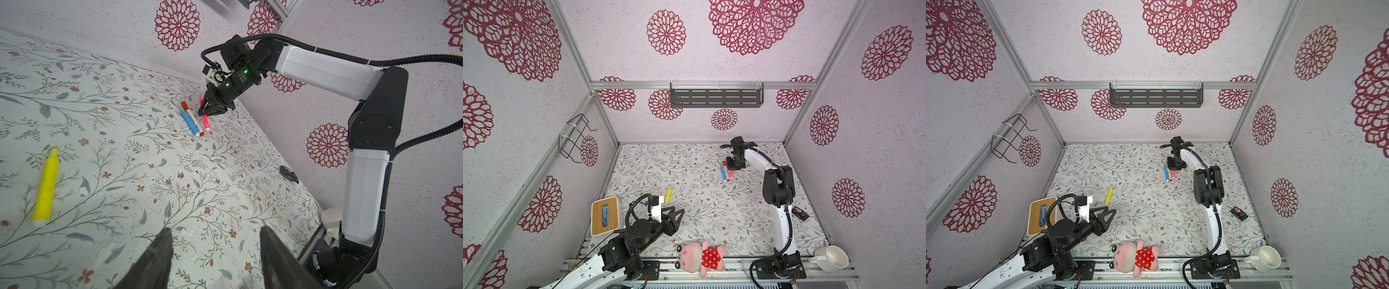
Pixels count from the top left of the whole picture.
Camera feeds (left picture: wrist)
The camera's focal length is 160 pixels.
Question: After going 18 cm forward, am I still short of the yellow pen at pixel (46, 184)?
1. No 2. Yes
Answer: 1. No

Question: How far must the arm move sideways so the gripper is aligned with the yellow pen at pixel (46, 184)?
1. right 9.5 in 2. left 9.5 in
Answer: 2. left 9.5 in

